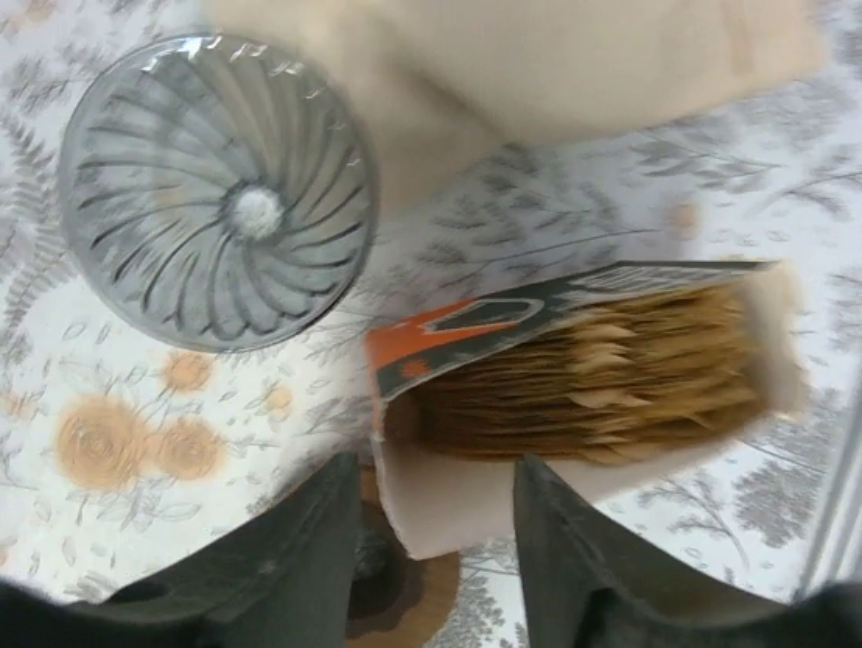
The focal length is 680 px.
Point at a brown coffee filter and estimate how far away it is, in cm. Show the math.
Position in the image: (627, 385)
Opposite edges: (567, 326), (593, 460)
Size in pixels = √((593 - 567)² + (460 - 326)²) = 136 px
Actual size ≈ 4.7 cm
Depth = focal length × actual size / size in pixels = 680 × 4.7 / 136 = 23.5 cm
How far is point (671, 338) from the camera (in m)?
0.221
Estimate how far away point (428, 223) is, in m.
0.324
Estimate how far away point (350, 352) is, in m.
0.330
